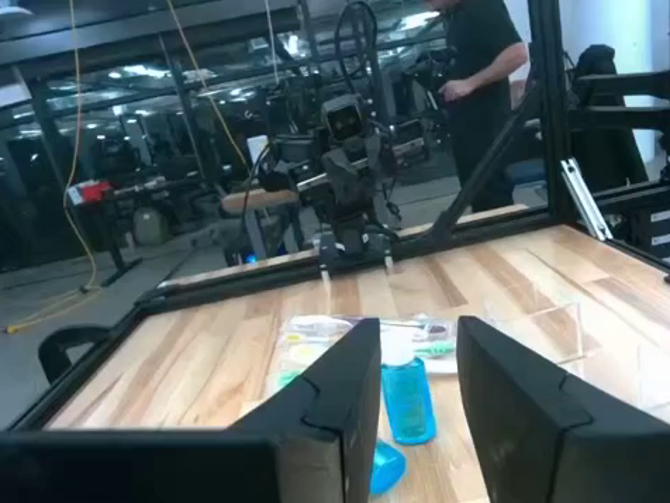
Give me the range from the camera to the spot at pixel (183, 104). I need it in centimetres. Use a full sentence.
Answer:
The distance from the camera to the spot at pixel (183, 104) is 455.2 centimetres.
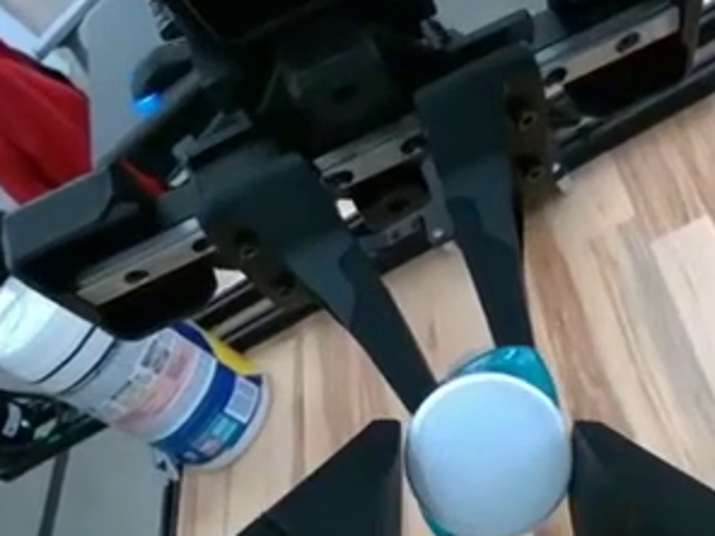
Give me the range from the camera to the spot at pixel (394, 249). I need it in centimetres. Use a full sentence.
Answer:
The distance from the camera to the spot at pixel (394, 249) is 67.8 centimetres.
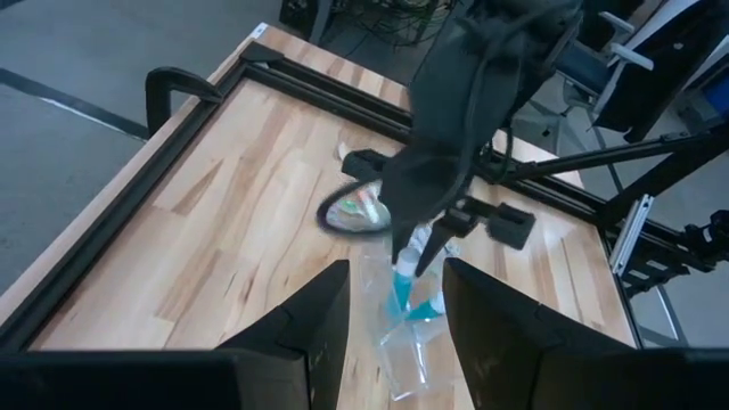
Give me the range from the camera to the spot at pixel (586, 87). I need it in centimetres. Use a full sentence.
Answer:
The distance from the camera to the spot at pixel (586, 87) is 226.4 centimetres.
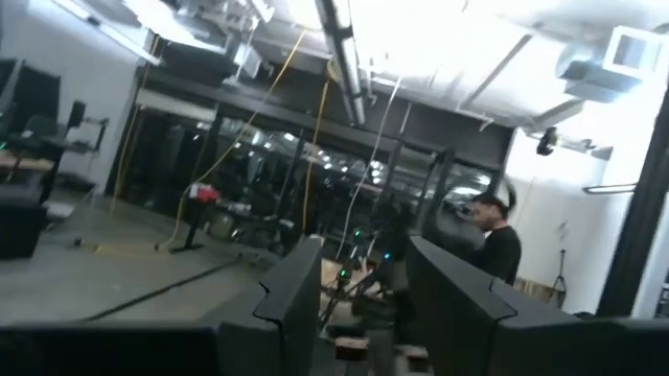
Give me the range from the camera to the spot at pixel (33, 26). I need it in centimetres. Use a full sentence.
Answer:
The distance from the camera to the spot at pixel (33, 26) is 363.1 centimetres.
